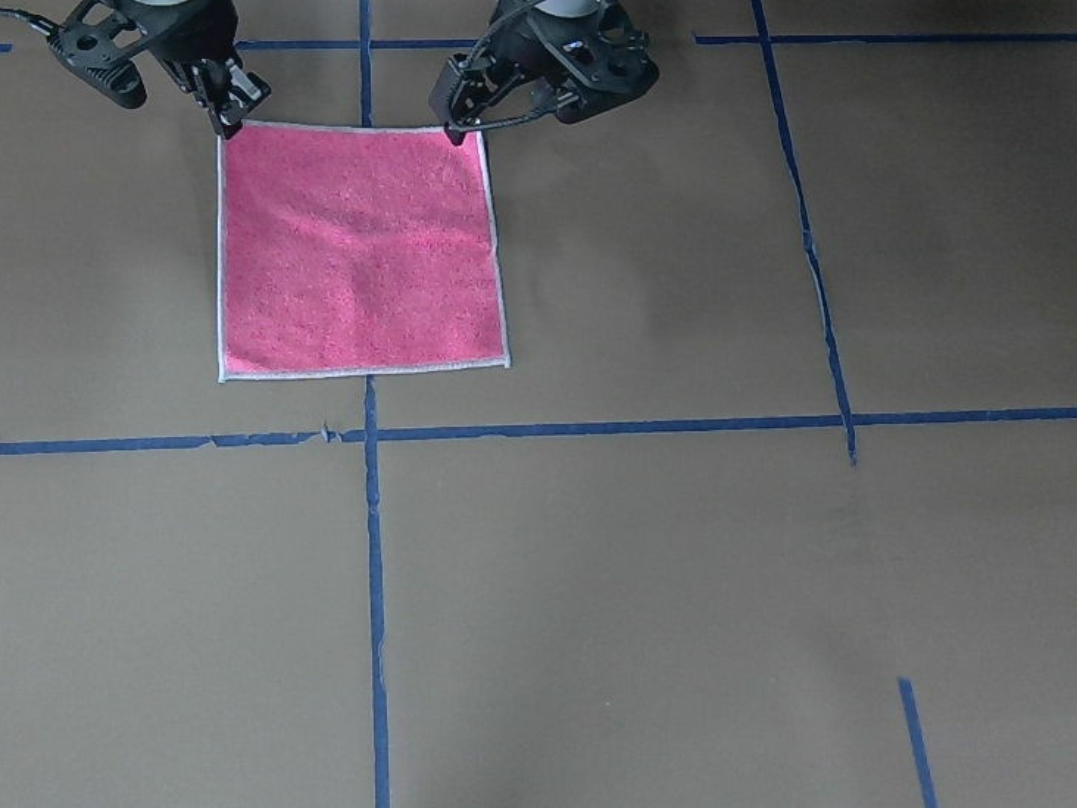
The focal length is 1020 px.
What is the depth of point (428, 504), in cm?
81.5
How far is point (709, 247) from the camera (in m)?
0.923
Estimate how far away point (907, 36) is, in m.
1.029
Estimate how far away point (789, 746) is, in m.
0.752
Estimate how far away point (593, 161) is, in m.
0.958
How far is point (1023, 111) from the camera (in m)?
1.009
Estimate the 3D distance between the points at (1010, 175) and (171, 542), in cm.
83.1
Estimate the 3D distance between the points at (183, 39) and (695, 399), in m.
0.501
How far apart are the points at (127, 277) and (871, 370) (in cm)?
65.2
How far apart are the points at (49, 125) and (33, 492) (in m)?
0.346
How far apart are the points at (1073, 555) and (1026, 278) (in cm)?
25.0
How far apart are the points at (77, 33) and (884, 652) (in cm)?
76.1
